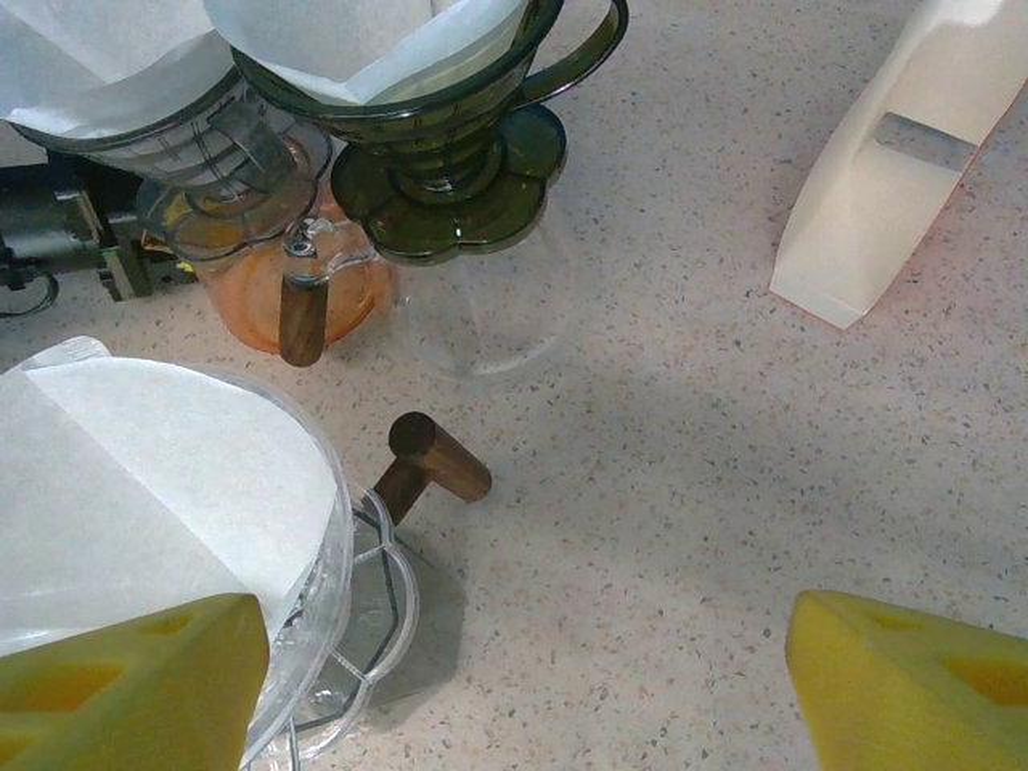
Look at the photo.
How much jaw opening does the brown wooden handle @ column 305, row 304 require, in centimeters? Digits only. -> 2.1
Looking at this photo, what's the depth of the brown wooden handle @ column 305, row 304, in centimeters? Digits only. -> 30.0
